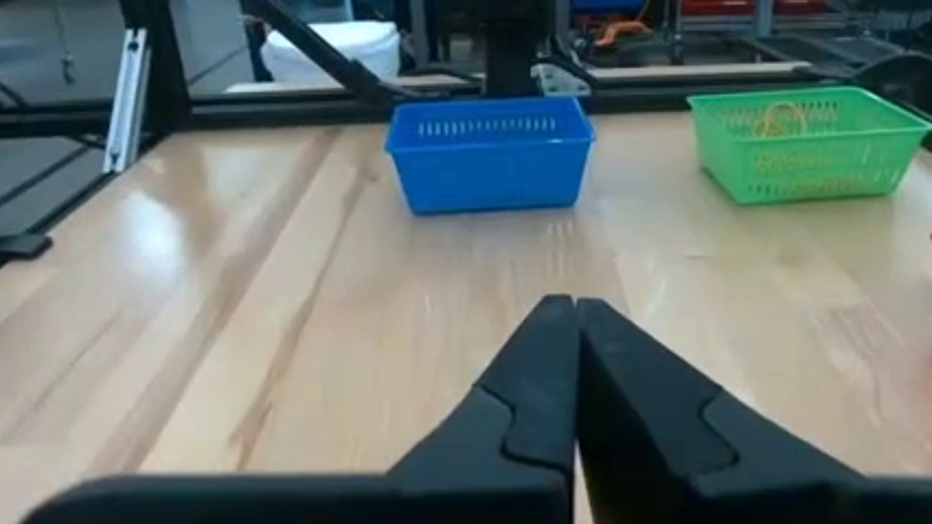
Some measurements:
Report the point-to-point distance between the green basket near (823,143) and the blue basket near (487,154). 0.238 metres
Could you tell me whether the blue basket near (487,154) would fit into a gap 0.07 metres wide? No
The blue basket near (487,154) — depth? 0.520 metres
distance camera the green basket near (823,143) 0.501 metres
